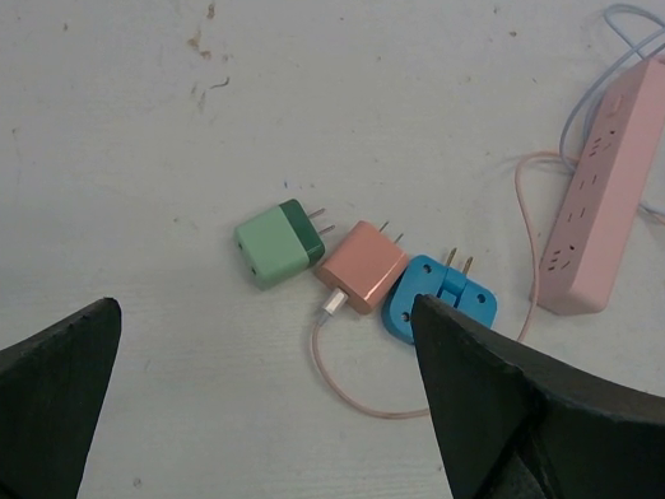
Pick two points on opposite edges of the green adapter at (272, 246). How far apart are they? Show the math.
Real size: about 4.6 cm
Edges: (246, 260), (313, 226)
Size in pixels = sqrt((313 - 246)^2 + (260 - 226)^2) = 75 px
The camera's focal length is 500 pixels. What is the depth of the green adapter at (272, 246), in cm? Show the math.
Depth = focal length * real size / size in pixels = 500 * 4.6 / 75 = 30.7 cm
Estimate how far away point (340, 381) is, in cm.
30.3
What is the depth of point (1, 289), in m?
0.29
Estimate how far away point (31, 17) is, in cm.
35.8
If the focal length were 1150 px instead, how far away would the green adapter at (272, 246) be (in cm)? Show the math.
Depth = focal length * real size / size in pixels = 1150 * 4.6 / 75 = 70.5 cm
